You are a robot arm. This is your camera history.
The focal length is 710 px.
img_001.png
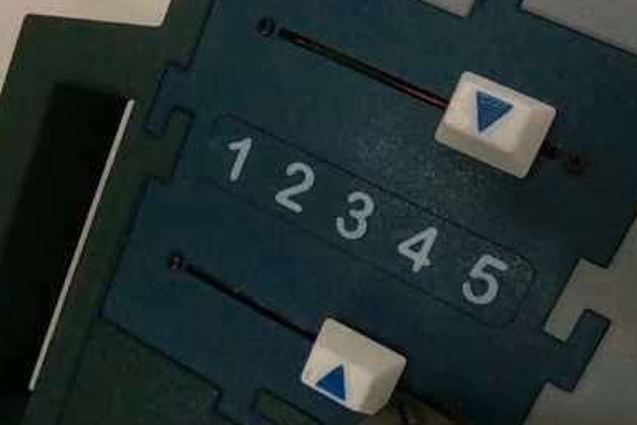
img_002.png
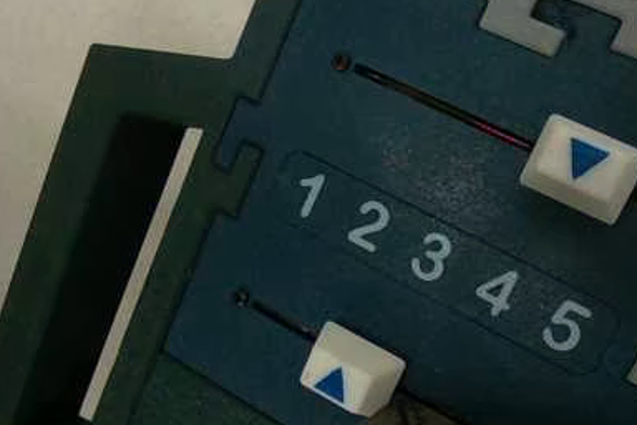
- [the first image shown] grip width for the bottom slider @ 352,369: 0.7 inches
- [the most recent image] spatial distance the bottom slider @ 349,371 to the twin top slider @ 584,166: 2.3 inches
